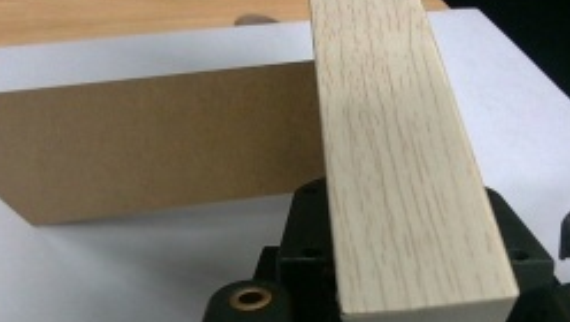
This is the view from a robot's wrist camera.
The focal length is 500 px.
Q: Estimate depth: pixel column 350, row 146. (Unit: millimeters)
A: 76 millimeters
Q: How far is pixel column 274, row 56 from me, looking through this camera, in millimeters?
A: 387 millimeters
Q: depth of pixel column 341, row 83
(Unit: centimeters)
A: 8.5 centimeters
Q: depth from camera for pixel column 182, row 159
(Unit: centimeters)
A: 23.1 centimeters
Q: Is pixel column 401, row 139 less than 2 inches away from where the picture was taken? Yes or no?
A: no
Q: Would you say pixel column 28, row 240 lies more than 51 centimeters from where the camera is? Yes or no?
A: no
